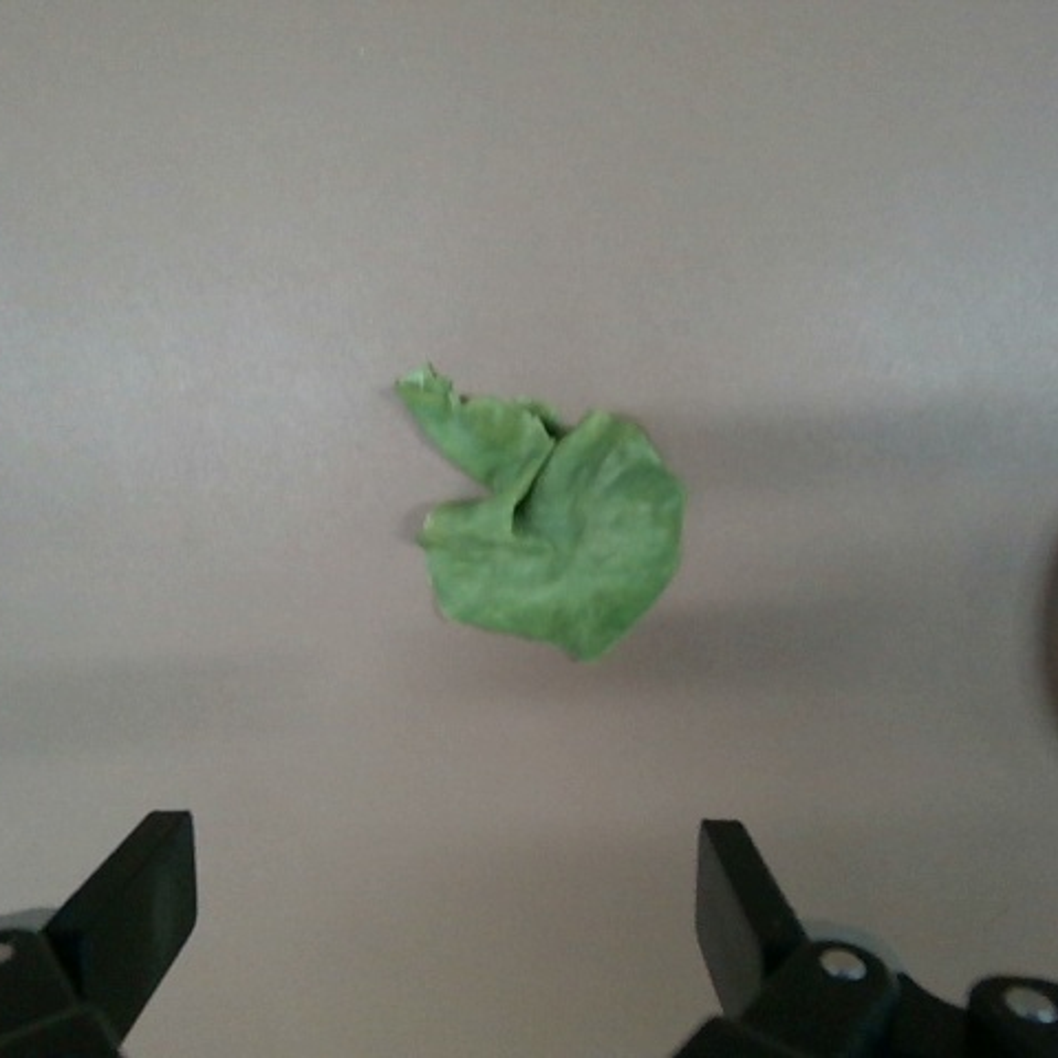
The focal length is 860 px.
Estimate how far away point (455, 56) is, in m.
0.325
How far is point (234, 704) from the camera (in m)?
0.362
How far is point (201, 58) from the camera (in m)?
0.326
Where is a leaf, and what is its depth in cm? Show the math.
Location: (552, 530)
Opposite edges: (495, 631), (552, 416)
Span in the image = sqrt((552 - 495)^2 + (631 - 416)^2) = 222 px
Physical span: about 9.2 cm
Distance from the camera = focal length * physical span / span in the image = 860 * 9.2 / 222 = 35.6 cm
